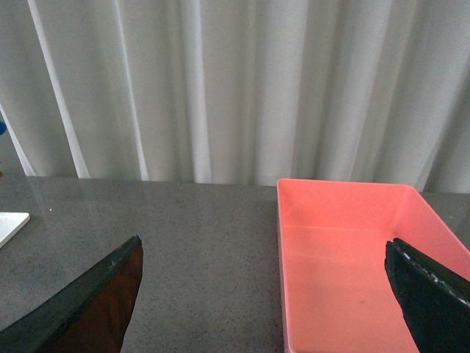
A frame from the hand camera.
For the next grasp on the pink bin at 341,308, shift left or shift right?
Right
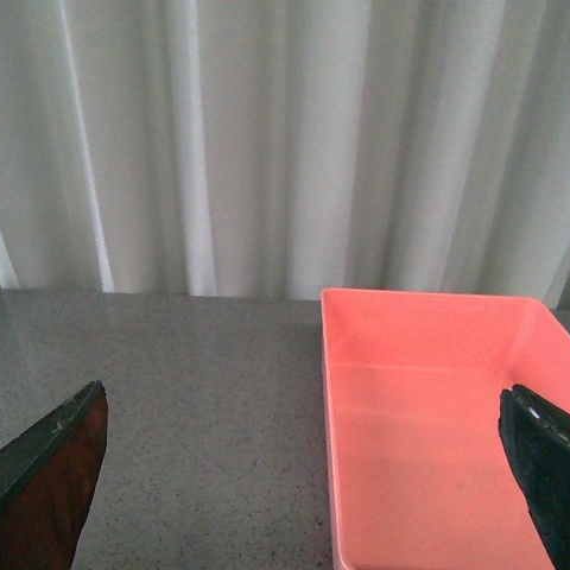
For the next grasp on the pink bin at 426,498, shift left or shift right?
Right
